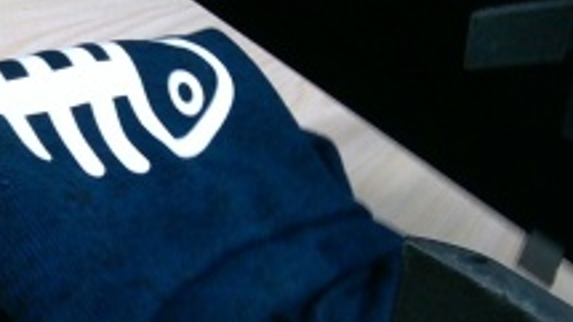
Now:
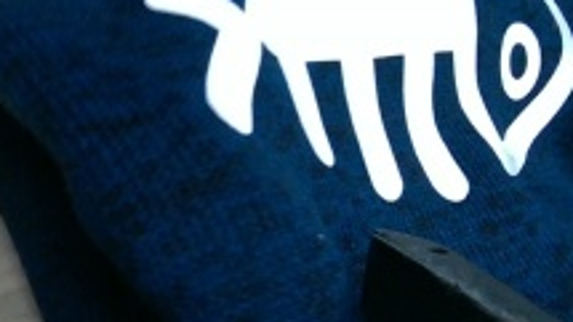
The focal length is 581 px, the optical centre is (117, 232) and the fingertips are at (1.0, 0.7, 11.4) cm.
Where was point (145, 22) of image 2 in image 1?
out of view
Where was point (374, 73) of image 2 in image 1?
[72, 114]
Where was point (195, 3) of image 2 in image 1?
out of view
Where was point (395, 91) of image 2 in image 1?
[90, 122]
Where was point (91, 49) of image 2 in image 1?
out of view
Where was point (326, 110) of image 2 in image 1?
[43, 137]
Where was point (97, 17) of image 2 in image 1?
out of view
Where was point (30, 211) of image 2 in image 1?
out of view
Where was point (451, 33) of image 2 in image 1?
[122, 85]
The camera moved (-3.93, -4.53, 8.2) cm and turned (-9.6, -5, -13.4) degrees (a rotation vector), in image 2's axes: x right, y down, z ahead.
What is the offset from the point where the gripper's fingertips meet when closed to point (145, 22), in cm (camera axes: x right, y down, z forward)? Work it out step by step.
Match in image 1: out of view, so can't triangulate
Estimated depth ~ 9.9 cm
Right of the camera = (x - centre x) * depth / focal length = (145 - 117) * 9.9 / 581 = 0.5 cm
Down from the camera = (y - centre y) * depth / focal length = (22 - 232) * 9.9 / 581 = -3.6 cm
Offset = (right, down, depth) - fingertips = (0.5, -3.6, 9.9) - (1.0, 0.7, 11.4) = (-0.5, -4.3, -1.5) cm
Would closing now pinch that exact spot? no
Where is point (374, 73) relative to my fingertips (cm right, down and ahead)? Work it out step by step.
Match in image 1: (72, 114)
Lens distortion: small
With the camera's turn undone = (72, 114) rotated by (9.6, 5, 13.4) degrees = (163, 7)
Parallax in x = 163 - 374 = -211 px
Pixels from centre = 163 - 117 = 46 px
Depth = (focal length * move right - pixels from centre * move ahead) / parallax = (581 * (-3.93) - 46 * 8.2) / (-211) = (-2283.33 - 377.2) / (-211) = -2660.53 / (-211) = 12.6 cm
Right of the camera = (x - centre x) * depth / focal length = (374 - 117) * 12.6 / 581 = 5.6 cm
Down from the camera = (y - centre y) * depth / focal length = (73 - 232) * 12.6 / 581 = -3.4 cm
Offset = (right, down, depth) - fingertips = (5.6, -3.4, 12.6) - (1.0, 0.7, 11.4) = (4.6, -4.1, 1.2) cm
Would closing now pinch that exact spot? no
